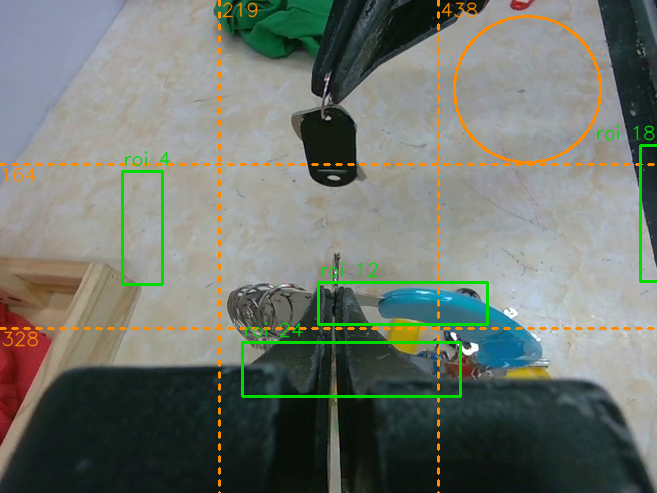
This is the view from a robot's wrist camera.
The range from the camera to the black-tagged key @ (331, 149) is 16 cm.
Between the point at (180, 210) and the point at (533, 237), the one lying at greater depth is the point at (180, 210).
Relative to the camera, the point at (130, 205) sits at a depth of 44 cm.
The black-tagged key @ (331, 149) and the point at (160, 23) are 63 cm apart.
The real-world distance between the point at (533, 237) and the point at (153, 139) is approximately 43 cm.
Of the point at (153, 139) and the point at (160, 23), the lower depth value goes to the point at (153, 139).
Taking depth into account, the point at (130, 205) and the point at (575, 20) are 53 cm apart.
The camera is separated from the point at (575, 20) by 44 cm.
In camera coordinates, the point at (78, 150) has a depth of 51 cm.
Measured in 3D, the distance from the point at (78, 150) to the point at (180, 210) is 20 cm.
